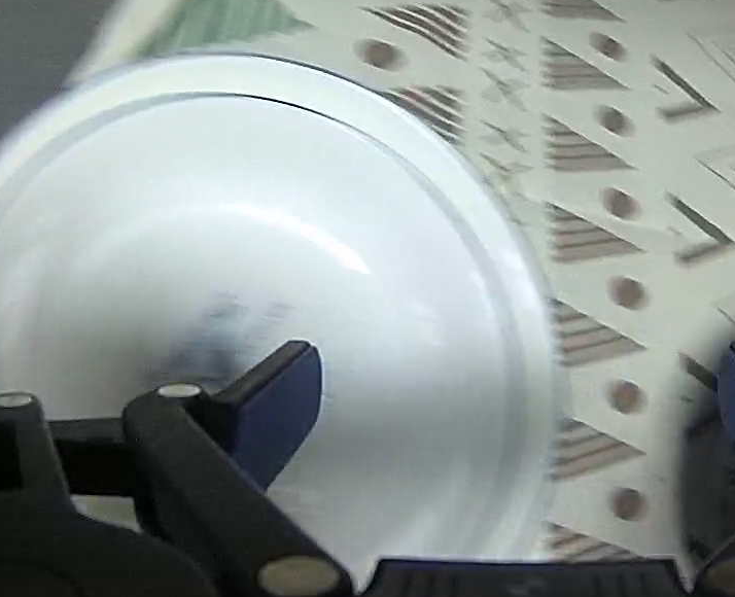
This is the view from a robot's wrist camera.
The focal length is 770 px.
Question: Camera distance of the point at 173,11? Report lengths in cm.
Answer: about 27.6 cm

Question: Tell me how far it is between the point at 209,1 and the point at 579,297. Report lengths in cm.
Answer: about 20.0 cm

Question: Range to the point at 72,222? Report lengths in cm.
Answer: about 23.9 cm

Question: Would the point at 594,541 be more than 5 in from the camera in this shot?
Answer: yep

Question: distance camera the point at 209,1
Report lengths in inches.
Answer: about 11.8 in

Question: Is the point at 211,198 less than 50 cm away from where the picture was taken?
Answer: yep

